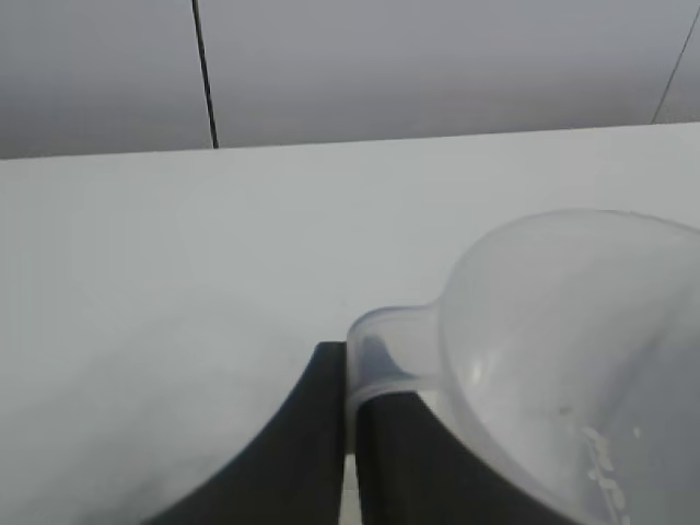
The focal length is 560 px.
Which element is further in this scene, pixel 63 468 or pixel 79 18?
pixel 79 18

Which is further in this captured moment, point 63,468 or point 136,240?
point 136,240

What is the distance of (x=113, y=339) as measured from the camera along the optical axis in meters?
0.270

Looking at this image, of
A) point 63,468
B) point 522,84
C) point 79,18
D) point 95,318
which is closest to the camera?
point 63,468

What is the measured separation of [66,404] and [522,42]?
1.302ft

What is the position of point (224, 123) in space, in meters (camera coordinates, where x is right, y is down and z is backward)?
(-0.103, -0.097, -0.440)

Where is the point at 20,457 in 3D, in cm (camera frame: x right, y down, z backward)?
(-13.2, 8.2, -22.3)

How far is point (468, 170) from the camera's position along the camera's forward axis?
39.5 cm

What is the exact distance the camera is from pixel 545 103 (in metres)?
0.485

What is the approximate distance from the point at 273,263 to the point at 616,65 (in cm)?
34.7

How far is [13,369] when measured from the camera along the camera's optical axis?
0.838ft

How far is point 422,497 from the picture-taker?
0.066 metres

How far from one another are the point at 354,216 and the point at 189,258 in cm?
10.2

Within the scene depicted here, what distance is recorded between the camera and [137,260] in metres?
0.314

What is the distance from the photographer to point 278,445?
0.262 ft

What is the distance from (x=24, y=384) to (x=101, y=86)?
23.7cm

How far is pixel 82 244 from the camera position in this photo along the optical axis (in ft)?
1.059
